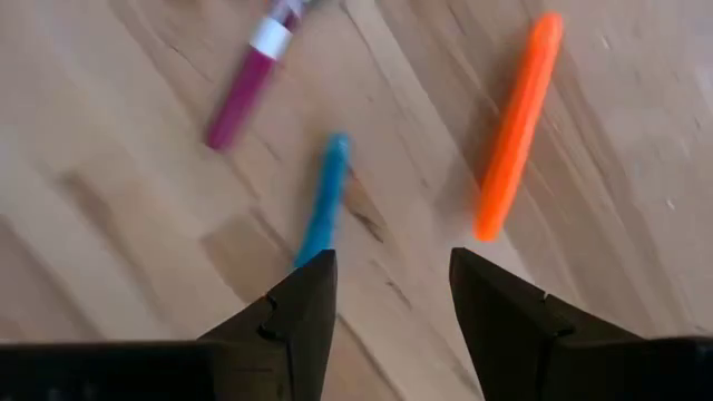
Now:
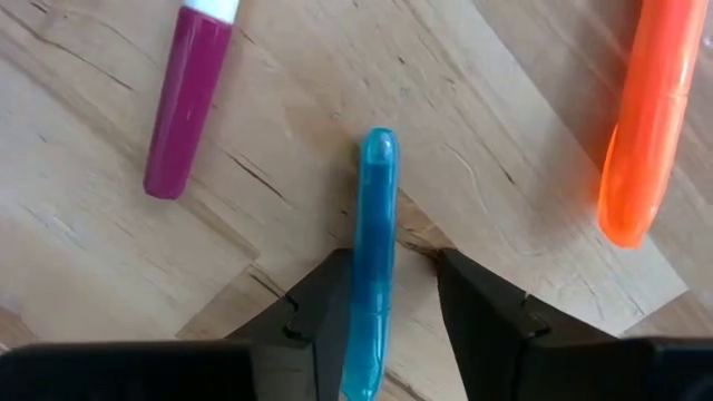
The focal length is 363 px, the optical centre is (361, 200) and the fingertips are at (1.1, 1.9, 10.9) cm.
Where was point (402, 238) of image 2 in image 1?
[351, 208]
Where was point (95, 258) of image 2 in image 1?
[165, 179]
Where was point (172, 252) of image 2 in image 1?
[209, 185]
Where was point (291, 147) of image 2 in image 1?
[293, 134]
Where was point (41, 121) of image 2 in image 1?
[157, 92]
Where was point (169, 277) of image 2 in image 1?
[205, 200]
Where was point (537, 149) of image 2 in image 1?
[444, 169]
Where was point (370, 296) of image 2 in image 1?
[319, 233]
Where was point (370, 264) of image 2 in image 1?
[321, 215]
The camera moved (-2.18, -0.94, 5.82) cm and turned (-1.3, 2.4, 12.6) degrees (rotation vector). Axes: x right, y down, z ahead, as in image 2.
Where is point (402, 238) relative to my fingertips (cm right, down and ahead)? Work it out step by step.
Same point in image 1: (351, 208)
Lens distortion: small
Corrected for the turn = (351, 208) rotated by (1.3, -2.4, -12.6) degrees = (337, 203)
Shift in x = 337 - 402 = -65 px
Pixels from centre = 337 - 361 = -24 px
Depth = (focal length × move right - pixels from centre × move ahead) / shift = (363 × (-2.18) - (-24) × 5.82) / (-65) = (-791.34 - (-139.68)) / (-65) = -651.66 / (-65) = 10.0 cm
Right of the camera = (x - centre x) × depth / focal length = (402 - 361) × 10.0 / 363 = 1.1 cm
Down from the camera = (y - centre y) × depth / focal length = (238 - 200) × 10.0 / 363 = 1.0 cm
From the fingertips = (right, down, depth) - fingertips = (1.1, 1.0, 10.0) - (1.1, 1.9, 10.9) = (0.0, -0.9, -0.9) cm
If I closed now, would that point be between the fingertips? maybe
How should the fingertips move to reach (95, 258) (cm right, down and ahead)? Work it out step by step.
Same point in image 1: (165, 179)
Lens distortion: small
Corrected for the turn = (165, 179) rotated by (1.3, -2.4, -12.6) degrees = (144, 216)
Shift in x = 144 - 95 = 49 px
Pixels from centre = 144 - 361 = -217 px
Depth = (focal length × move right - pixels from centre × move ahead) / shift = (363 × (-2.18) - (-217) × 5.82) / 49 = (-791.34 - (-1262.94)) / 49 = 471.6 / 49 = 9.6 cm
Right of the camera = (x - centre x) × depth / focal length = (95 - 361) × 9.6 / 363 = -7.0 cm
Down from the camera = (y - centre y) × depth / focal length = (258 - 200) × 9.6 / 363 = 1.5 cm
From the fingertips = (right, down, depth) - fingertips = (-7.0, 1.5, 9.6) - (1.1, 1.9, 10.9) = (-8.1, -0.4, -1.3) cm
If I closed now, would that point be between the fingertips? no
